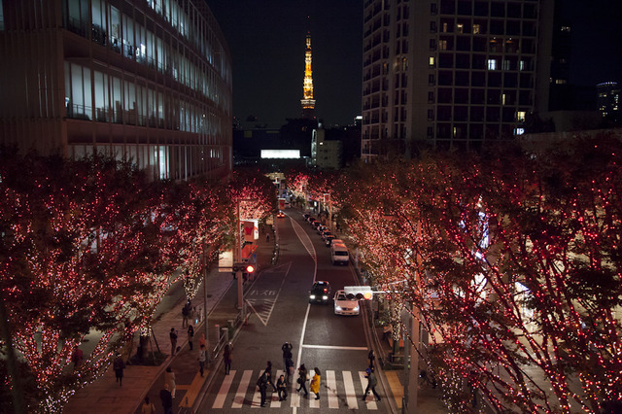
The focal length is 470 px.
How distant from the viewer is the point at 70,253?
12.1 meters

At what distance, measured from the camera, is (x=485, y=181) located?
40.8 feet

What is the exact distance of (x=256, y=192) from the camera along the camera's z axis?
51.8 metres

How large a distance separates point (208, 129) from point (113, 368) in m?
33.1

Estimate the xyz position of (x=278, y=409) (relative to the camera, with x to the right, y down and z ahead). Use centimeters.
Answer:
(-116, 723, 1677)

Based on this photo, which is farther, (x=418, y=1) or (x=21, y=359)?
(x=418, y=1)

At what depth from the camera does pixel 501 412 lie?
29.3 feet

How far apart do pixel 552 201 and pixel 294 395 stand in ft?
40.8

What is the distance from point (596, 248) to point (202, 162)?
130 ft

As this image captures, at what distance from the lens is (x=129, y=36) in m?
27.4

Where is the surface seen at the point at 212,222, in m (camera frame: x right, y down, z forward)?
(-5.33, 0.81, 25.41)

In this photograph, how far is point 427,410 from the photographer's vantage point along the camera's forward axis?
16.6 metres

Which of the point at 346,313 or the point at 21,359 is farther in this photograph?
the point at 346,313

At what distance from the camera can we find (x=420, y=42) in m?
67.9

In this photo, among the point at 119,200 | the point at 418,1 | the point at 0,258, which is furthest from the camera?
the point at 418,1

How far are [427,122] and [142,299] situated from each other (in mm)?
58271

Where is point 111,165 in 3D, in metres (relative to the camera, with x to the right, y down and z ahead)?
(-7.19, -1.49, 16.91)

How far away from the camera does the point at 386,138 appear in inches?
2744

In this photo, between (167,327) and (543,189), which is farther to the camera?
(167,327)

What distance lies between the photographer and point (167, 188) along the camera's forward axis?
2353 centimetres

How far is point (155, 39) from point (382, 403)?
26771mm

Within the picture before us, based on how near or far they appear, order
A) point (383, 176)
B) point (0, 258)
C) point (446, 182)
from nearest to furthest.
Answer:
point (0, 258), point (446, 182), point (383, 176)

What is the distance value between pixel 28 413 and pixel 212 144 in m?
41.1
